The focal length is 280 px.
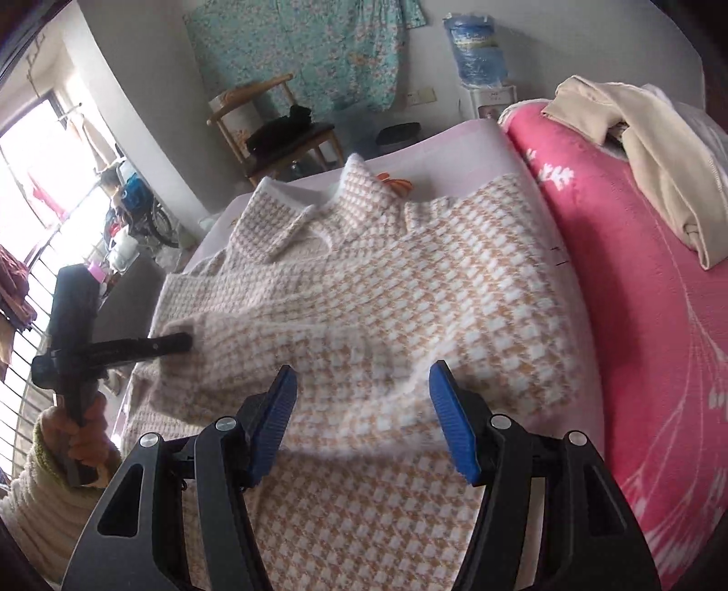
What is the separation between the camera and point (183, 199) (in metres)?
1.288

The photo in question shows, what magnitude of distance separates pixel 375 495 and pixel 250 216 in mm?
368

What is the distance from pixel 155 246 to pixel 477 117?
86.26 inches

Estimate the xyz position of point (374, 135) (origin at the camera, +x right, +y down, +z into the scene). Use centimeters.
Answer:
(7.7, -94.4, 139.8)

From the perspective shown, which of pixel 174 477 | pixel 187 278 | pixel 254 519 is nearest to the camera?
pixel 174 477

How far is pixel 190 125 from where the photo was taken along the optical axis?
1.143m

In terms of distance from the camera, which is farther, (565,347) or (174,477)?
(565,347)

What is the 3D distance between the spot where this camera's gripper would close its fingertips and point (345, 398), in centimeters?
3.9

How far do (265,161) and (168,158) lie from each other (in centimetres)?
67.4

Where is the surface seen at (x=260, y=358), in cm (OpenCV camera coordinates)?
(-6.7, 3.9, 17.8)

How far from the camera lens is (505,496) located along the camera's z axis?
0.046 metres

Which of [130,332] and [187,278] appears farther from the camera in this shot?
[130,332]

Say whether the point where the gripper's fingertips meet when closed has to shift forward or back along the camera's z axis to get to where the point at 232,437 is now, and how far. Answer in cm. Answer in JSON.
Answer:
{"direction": "back", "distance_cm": 6.1}

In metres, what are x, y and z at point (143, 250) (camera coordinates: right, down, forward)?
(-1.189, -0.274, 1.177)

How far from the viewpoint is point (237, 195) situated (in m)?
1.495

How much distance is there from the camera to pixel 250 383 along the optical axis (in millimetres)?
175

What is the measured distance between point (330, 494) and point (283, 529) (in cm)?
4.6

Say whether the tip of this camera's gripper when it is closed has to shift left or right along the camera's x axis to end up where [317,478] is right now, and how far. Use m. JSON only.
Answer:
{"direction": "left", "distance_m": 0.029}

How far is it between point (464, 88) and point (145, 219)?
6.884 feet

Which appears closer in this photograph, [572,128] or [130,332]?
[572,128]

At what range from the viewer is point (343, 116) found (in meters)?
1.322

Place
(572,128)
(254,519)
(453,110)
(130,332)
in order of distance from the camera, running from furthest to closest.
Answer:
1. (453,110)
2. (130,332)
3. (572,128)
4. (254,519)

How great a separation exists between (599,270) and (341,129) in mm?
1574

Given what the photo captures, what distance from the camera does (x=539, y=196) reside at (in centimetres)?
22.5

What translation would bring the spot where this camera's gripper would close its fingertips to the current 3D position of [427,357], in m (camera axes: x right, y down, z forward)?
(0.036, -0.004, 0.023)

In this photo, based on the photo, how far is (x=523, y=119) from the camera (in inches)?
11.61

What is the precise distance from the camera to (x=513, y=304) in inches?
4.67
